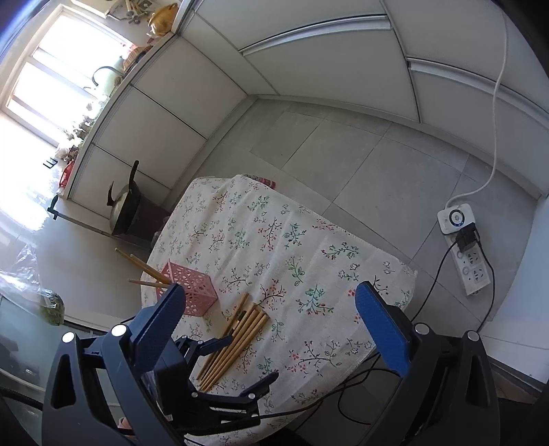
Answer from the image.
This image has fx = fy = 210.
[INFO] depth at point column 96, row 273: 73.9 cm.
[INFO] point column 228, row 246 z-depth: 42.7 cm.
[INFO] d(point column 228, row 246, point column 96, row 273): 83.7 cm.
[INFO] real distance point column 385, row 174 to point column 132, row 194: 113.2 cm.
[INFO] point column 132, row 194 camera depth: 93.0 cm.
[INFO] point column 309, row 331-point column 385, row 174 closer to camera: Point column 309, row 331.
